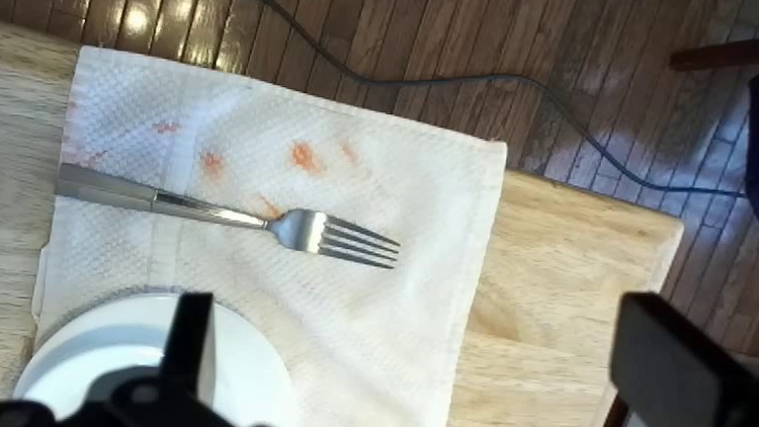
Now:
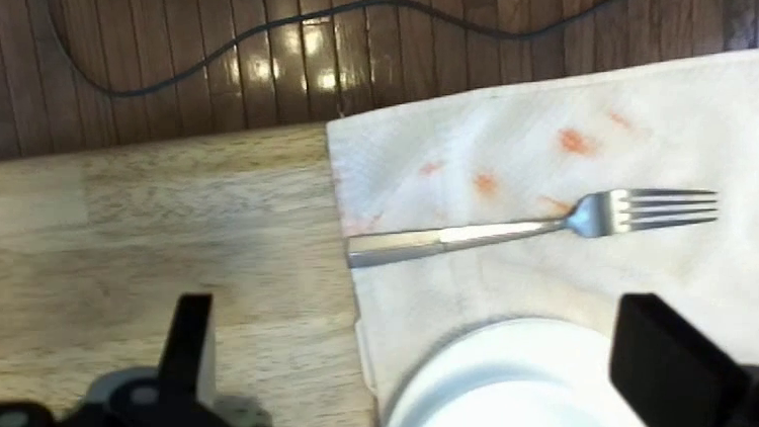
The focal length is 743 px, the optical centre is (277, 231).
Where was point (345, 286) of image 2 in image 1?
[44, 210]
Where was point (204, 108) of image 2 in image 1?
[41, 20]
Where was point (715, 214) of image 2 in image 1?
[396, 264]
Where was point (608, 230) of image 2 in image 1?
[302, 246]
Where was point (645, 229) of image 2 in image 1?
[334, 256]
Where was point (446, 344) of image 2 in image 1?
[122, 297]
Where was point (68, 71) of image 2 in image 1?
out of view
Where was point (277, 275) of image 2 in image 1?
out of view
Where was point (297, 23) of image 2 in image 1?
out of view
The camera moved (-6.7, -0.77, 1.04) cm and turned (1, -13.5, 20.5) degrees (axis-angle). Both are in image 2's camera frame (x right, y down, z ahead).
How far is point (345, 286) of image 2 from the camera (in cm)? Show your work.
Match in image 1: (44, 210)
Lens distortion: small
Without the rotation = (44, 210) rotated by (-1, 13.5, -20.5) degrees = (232, 273)
Shift in x = 232 - 345 = -113 px
Pixels from centre = 232 - 277 = -45 px
Depth = (focal length · move right - pixels from centre · move ahead) / shift = (743 · (-6.7) - (-45) · 1.04) / (-113) = (-4978.1 - (-46.8)) / (-113) = -4931.3 / (-113) = 43.6 cm
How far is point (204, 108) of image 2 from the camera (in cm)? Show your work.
Match in image 1: (41, 20)
Lens distortion: small
Without the rotation = (41, 20) rotated by (-1, 13.5, -20.5) degrees = (168, 105)
Shift in x = 168 - 204 = -36 px
Pixels from centre = 168 - 277 = -109 px
Depth = (focal length · move right - pixels from centre · move ahead) / shift = (743 · (-6.7) - (-109) · 1.04) / (-36) = (-4978.1 - (-113.36)) / (-36) = -4864.74 / (-36) = 135.1 cm
